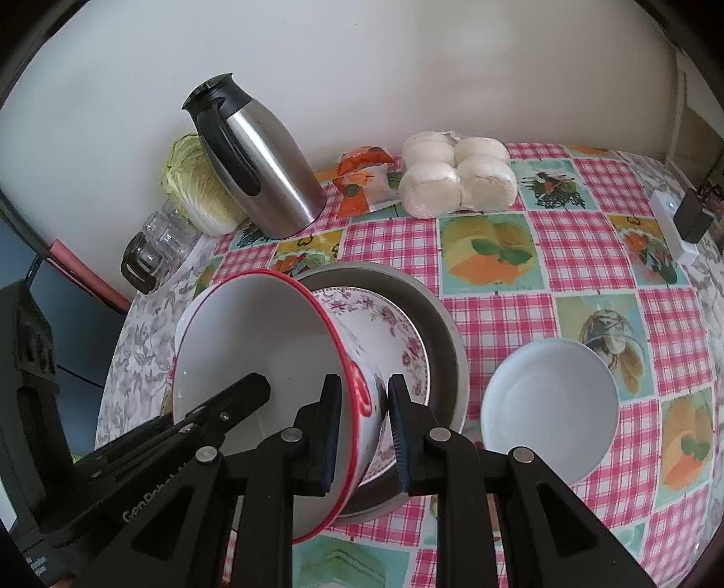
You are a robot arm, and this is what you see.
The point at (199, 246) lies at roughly 51.3 centimeters from the camera.
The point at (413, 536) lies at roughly 18.1 centimeters from the camera.
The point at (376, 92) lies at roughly 36.1 centimeters from the camera.
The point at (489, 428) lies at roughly 17.7 centimeters from the camera.
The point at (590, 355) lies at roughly 15.6 centimeters from the camera.
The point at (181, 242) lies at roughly 49.5 centimeters from the camera.
